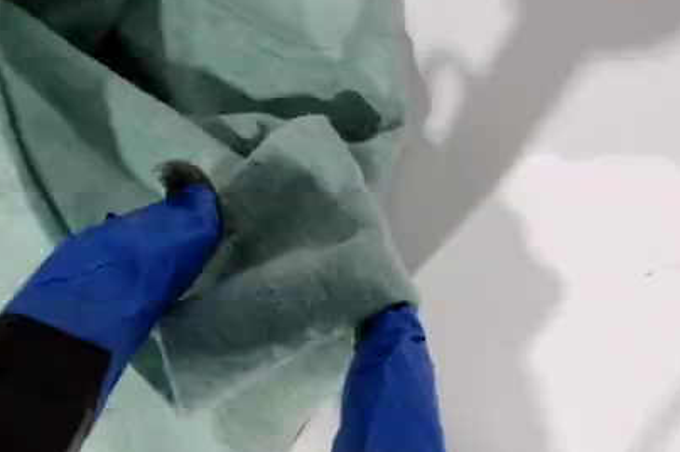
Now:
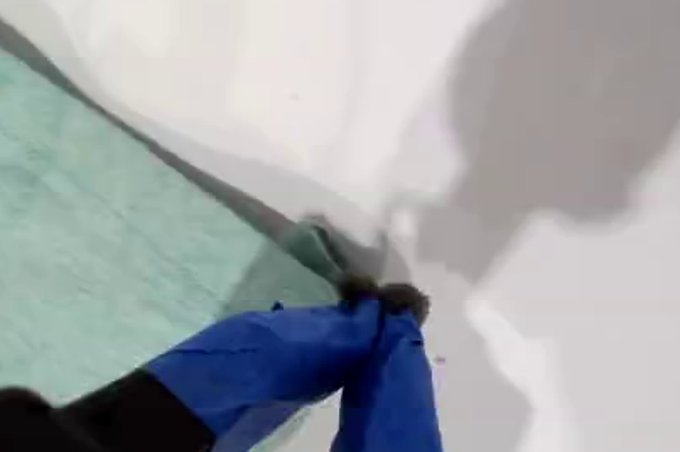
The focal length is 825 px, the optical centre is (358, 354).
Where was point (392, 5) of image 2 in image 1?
out of view
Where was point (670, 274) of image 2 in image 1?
out of view
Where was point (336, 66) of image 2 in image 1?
out of view
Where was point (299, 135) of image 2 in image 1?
out of view
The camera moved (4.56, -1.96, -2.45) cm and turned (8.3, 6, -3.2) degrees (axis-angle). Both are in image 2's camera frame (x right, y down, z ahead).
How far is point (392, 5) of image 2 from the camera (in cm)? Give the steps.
In image 1: out of view, so can't triangulate
Depth by eye ≈ 20.5 cm
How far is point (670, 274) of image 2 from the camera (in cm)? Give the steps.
In image 1: out of view, so can't triangulate
Depth by eye ≈ 19.3 cm
